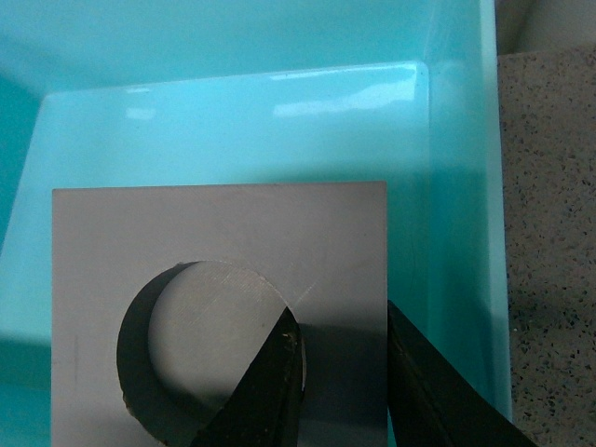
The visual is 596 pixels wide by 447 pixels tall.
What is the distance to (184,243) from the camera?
0.094 m

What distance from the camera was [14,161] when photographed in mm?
279

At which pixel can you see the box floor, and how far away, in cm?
(234,130), 24.3 cm

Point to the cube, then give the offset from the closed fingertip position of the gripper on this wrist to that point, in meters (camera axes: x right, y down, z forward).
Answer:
(187, 270), offset (-0.038, -0.011, 0.001)

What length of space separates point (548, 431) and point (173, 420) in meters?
0.166

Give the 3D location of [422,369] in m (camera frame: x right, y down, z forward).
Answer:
(0.024, 0.028, 0.072)

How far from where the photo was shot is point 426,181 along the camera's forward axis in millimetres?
203

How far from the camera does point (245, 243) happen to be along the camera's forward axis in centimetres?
9.1

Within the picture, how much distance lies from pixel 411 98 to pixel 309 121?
0.062m

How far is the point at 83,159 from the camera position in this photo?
27.2cm

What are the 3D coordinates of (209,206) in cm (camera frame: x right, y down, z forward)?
(-2.2, -0.5, 9.3)

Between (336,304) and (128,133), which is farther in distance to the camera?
(128,133)

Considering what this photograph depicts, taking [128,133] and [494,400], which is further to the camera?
[128,133]

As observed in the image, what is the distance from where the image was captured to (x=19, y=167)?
282 mm

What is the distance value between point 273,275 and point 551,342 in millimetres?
157

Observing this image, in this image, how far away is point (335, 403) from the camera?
0.086 metres

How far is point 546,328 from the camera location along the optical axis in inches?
6.91

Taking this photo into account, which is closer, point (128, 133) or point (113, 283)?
point (113, 283)

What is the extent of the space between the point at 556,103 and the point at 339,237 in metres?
0.184
